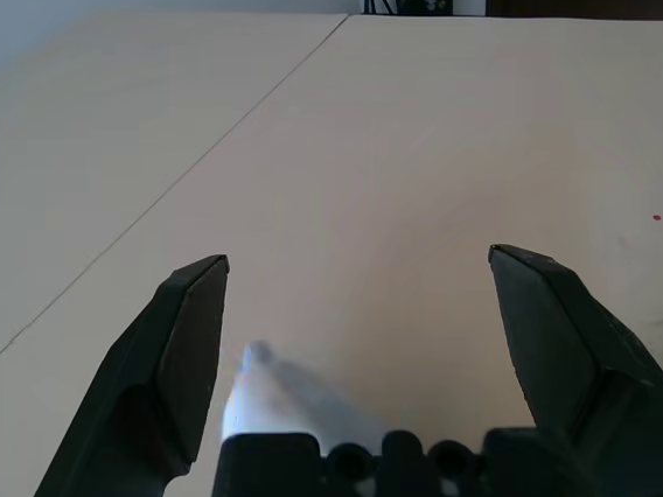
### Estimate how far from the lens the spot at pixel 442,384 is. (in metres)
0.241 m

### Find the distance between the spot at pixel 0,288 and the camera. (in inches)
13.8 in

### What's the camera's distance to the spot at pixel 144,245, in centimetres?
35.8 cm

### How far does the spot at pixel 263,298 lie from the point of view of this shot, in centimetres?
30.2 cm

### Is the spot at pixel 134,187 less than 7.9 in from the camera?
no

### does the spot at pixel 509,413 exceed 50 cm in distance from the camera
no

